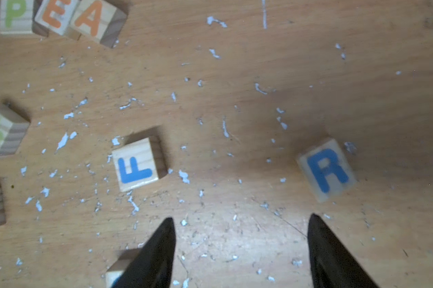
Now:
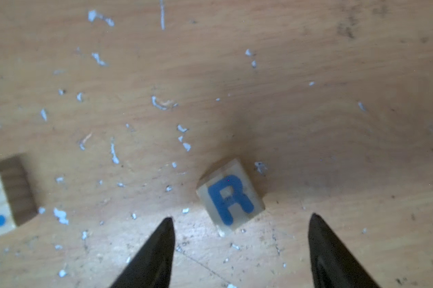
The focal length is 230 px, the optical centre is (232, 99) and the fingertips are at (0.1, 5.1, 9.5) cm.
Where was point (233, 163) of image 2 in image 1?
[329, 139]
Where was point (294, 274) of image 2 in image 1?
[382, 248]
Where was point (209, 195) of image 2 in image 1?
[308, 164]
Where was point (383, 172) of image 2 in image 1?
out of view
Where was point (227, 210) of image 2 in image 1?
[325, 179]
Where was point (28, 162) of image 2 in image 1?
[162, 132]
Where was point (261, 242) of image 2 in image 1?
[350, 215]
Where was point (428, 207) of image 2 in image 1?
out of view
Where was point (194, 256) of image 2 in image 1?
[289, 220]
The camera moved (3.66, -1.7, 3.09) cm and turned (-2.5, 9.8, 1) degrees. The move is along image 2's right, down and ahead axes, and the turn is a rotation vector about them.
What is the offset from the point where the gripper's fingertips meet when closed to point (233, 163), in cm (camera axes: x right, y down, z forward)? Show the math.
Same point in image 1: (329, 139)
Lens distortion: small
Without the rotation = (329, 139) rotated by (2.5, -9.8, -1) degrees = (285, 126)
Shift in x = 285 - 233 = 52 px
Pixels from centre = 285 - 232 = 53 px
Depth = (focal length × move right - pixels from centre × move ahead) / shift = (230 × 3.66 - 53 × 3.09) / 52 = (841.8 - 163.77) / 52 = 678.03 / 52 = 13.0 cm
Right of the camera ≈ 0.1 cm
Down from the camera ≈ 3.4 cm
From the fingertips = (right, down, depth) - fingertips = (0.1, 3.4, 13.0) - (0.1, 5.1, 9.5) = (0.0, -1.7, 3.5) cm
Would the fingertips close on that exact spot? no
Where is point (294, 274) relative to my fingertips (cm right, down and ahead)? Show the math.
Same point in image 1: (382, 248)
Lens distortion: small
Without the rotation = (382, 248) rotated by (2.5, -9.8, -1) degrees = (330, 220)
Shift in y = 220 - 274 = -54 px
Pixels from centre = 220 - 99 = 121 px
Depth = (focal length × move down - pixels from centre × move ahead) / shift = (230 × (-1.7) - 121 × 3.09) / (-54) = (-391 - 373.89) / (-54) = -764.89 / (-54) = 14.2 cm
Right of the camera ≈ 3.8 cm
Down from the camera ≈ 10.1 cm
From the fingertips = (right, down, depth) - fingertips = (3.8, 10.1, 14.2) - (0.1, 5.1, 9.5) = (3.7, 5.0, 4.7) cm
Would the fingertips close on that exact spot? no
